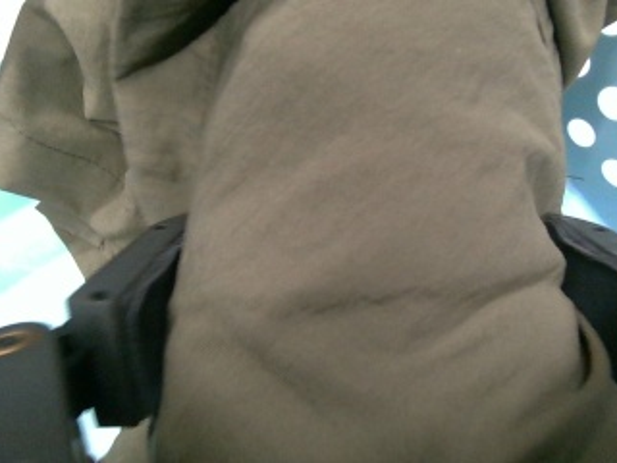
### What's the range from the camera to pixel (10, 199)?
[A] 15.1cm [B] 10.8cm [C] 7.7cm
[A] 15.1cm

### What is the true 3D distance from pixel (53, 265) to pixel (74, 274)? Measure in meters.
0.009m

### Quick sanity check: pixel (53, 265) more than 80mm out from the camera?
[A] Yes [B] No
[A] Yes

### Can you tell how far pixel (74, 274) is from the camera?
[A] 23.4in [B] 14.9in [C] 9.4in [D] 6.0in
[D] 6.0in

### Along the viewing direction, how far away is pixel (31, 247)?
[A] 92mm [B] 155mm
[B] 155mm

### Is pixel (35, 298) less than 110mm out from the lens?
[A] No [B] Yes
[A] No

